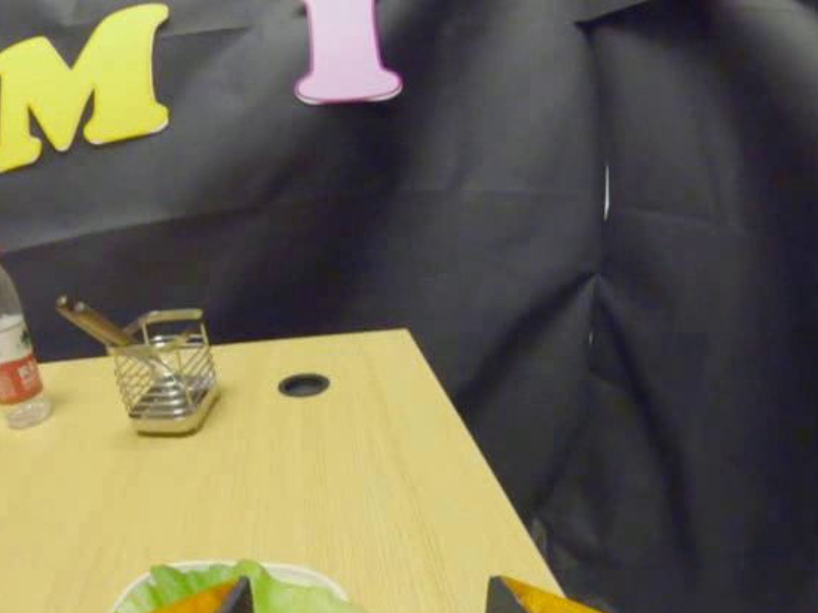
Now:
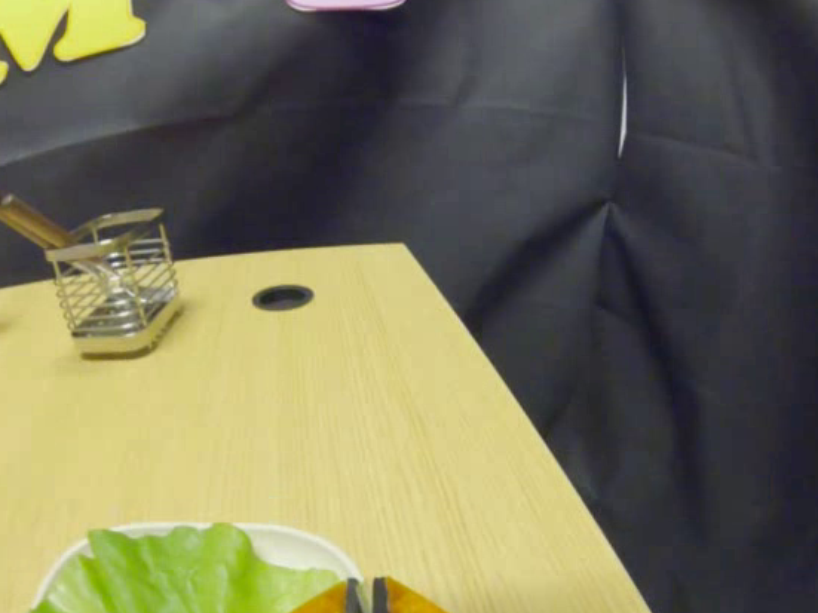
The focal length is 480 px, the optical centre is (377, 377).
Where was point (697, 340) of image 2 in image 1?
[678, 399]
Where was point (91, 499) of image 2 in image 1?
[156, 550]
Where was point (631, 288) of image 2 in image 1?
[619, 353]
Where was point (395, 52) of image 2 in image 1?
[395, 139]
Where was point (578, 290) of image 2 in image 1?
[571, 357]
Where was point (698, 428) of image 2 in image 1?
[684, 478]
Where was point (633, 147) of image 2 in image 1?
[615, 219]
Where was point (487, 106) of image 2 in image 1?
[480, 191]
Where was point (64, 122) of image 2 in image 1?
[99, 206]
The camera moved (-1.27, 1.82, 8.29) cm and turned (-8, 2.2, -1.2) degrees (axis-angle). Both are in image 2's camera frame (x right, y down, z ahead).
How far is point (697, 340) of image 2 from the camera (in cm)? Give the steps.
In image 1: (678, 399)
Lens distortion: too large to triangulate
Depth ≈ 55.5 cm
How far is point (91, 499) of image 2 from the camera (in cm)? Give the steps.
In image 1: (156, 550)
Lens distortion: too large to triangulate
Depth ≈ 21.2 cm
